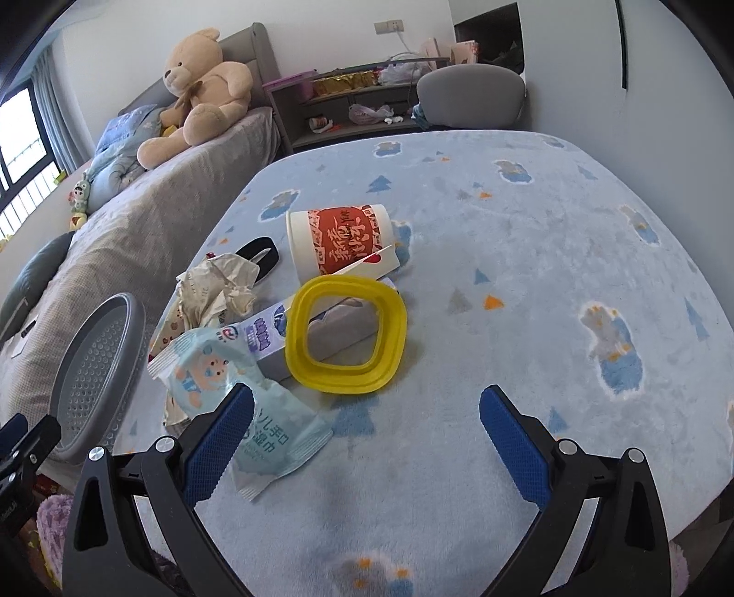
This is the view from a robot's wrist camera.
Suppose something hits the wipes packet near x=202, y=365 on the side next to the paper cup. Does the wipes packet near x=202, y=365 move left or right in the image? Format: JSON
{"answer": "left"}
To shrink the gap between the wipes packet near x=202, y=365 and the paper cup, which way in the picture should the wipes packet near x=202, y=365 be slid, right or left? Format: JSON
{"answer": "right"}
